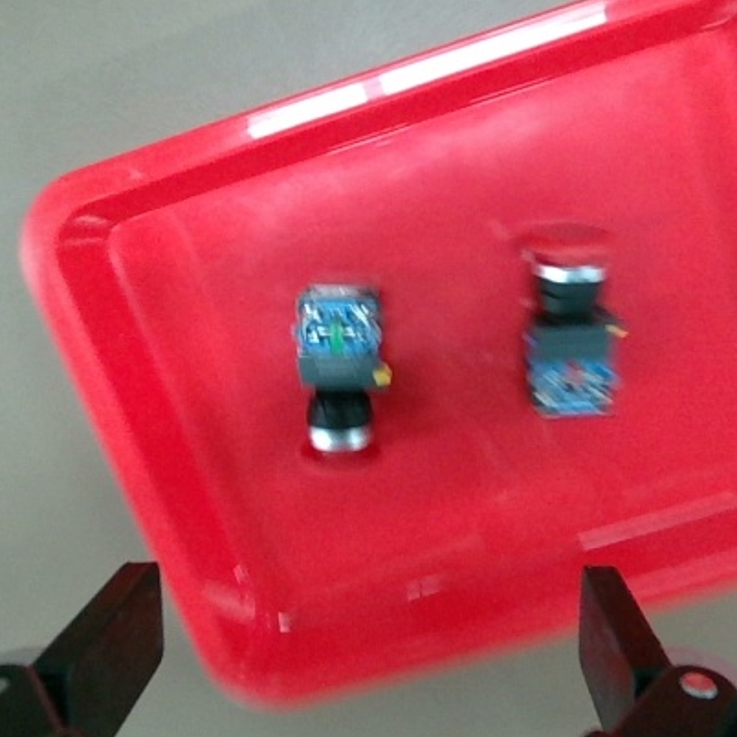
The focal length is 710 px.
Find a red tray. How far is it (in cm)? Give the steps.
Pixel: (662, 110)
Edges: (398, 62), (575, 614)
Size in pixels = √((575 - 398)² + (614 - 62)²) = 580 px
Physical size ≈ 25.4 cm
Depth = focal length · physical size / size in pixels = 710 · 25.4 / 580 = 31.1 cm
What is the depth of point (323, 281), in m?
0.321
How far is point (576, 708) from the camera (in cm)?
37.3
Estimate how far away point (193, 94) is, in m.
0.303
